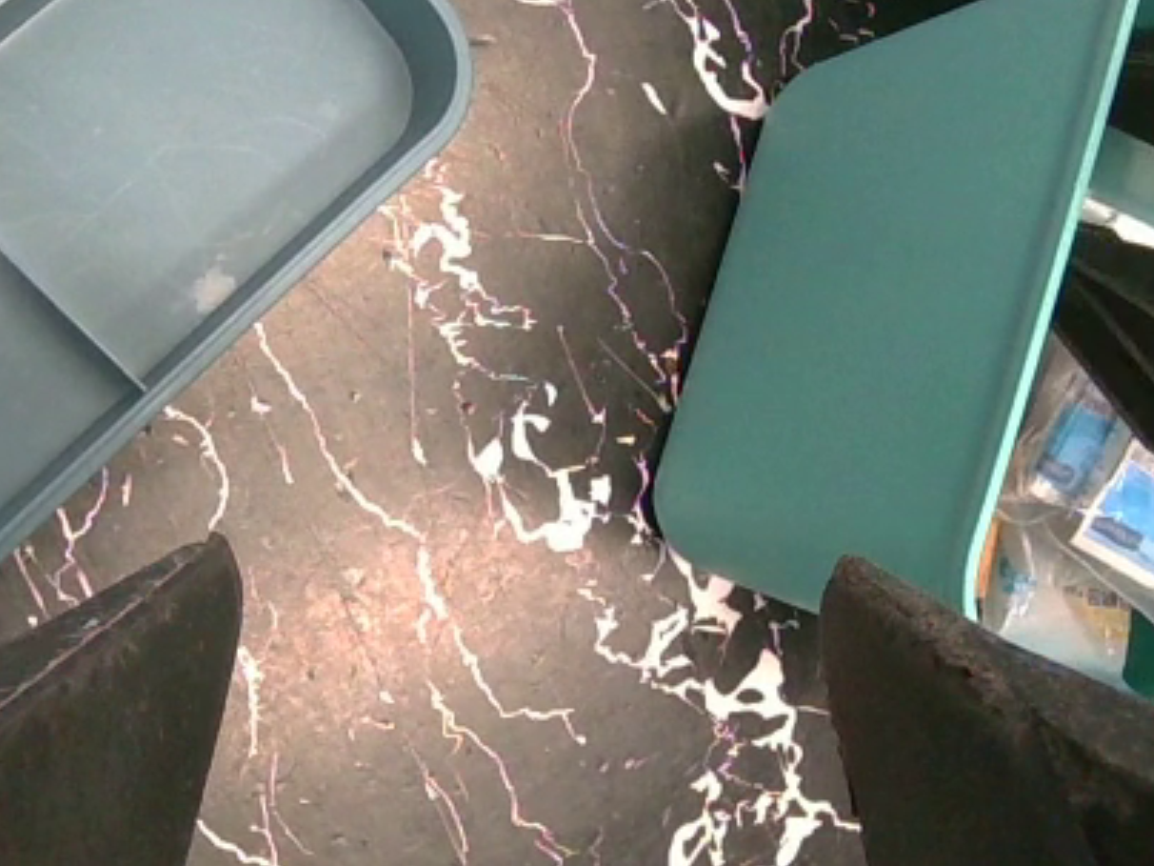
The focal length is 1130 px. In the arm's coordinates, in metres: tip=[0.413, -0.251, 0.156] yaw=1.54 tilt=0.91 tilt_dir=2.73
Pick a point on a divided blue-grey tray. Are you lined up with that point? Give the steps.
Divided blue-grey tray: at (47, 52)
Where the gripper would land if it went straight down: (289, 484)
Offset right in the picture ≈ -0.053 m
Offset up in the picture ≈ 0.095 m
Picture right, in the arm's axes = (cos(yaw), sin(yaw)) = (cos(1.54), sin(1.54)) = (0.031, 1.000)
Picture up, in the arm's axes = (-sin(yaw), cos(yaw)) = (-1.000, 0.031)
Move = offset right × picture right + offset up × picture up = -0.053 × (0.031, 1.000) + 0.095 × (-1.000, 0.031) = (-0.097, -0.050) m
New position = tip + move = (0.413, -0.251) + (-0.097, -0.050) = (0.316, -0.301) m
Length of the move = √((-0.097)² + (-0.050)²) = 0.109 m
Lined up (within 0.02 m)? 0.109 ≥ 0.02, so no
